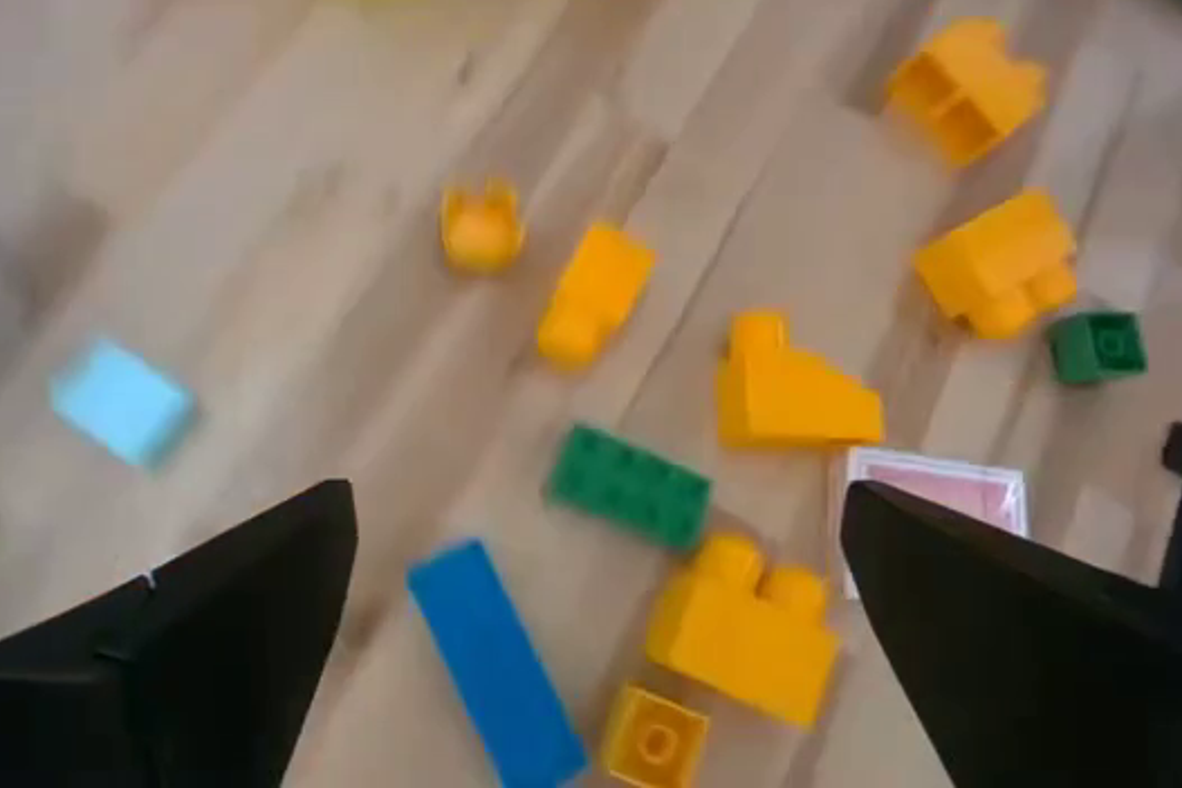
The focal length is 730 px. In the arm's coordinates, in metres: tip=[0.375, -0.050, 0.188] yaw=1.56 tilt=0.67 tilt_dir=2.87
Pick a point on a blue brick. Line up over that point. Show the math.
Blue brick: pixel (496, 663)
Spot straight below the gripper: (476, 574)
Offset right in the image ~ 0.008 m
Offset up in the image ~ -0.033 m
Image right, in the arm's axes = (cos(yaw), sin(yaw)) = (cos(1.56), sin(1.56)) = (0.011, 1.000)
Image up, in the arm's axes = (-sin(yaw), cos(yaw)) = (-1.000, 0.011)
Move = offset right * image right + offset up * image up = 0.008 * (0.011, 1.000) + (-0.033) * (-1.000, 0.011) = (0.033, 0.008) m
New position = tip + move = (0.375, -0.050) + (0.033, 0.008) = (0.408, -0.042) m
Length of the move = sqrt(0.033**2 + 0.008**2) = 0.034 m
Lined up before the move (within 0.02 m)? 0.034 >= 0.02, so no
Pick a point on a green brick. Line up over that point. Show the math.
Green brick: pixel (629, 486)
Spot straight below the gripper: (476, 574)
Offset right in the image ~ 0.060 m
Offset up in the image ~ 0.035 m
Image right, in the arm's axes = (cos(yaw), sin(yaw)) = (cos(1.56), sin(1.56)) = (0.011, 1.000)
Image up, in the arm's axes = (-sin(yaw), cos(yaw)) = (-1.000, 0.011)
Move = offset right * image right + offset up * image up = 0.060 * (0.011, 1.000) + 0.035 * (-1.000, 0.011) = (-0.034, 0.060) m
New position = tip + move = (0.375, -0.050) + (-0.034, 0.060) = (0.341, 0.010) m
Length of the move = sqrt((-0.034)**2 + 0.060**2) = 0.069 m
Lined up before the move (within 0.02 m)? 0.069 >= 0.02, so no
